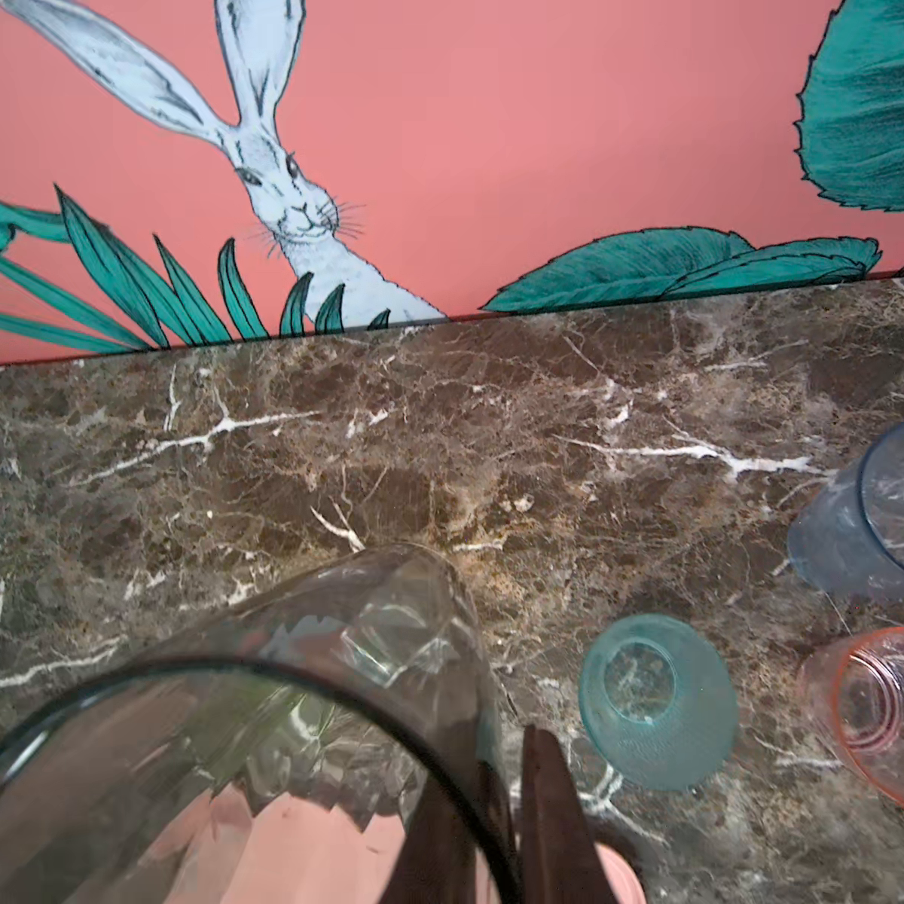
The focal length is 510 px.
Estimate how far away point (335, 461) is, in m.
0.473
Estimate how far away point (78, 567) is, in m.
0.496
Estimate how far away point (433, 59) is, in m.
0.293
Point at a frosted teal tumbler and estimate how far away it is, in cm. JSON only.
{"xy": [657, 691], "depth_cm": 26.7}
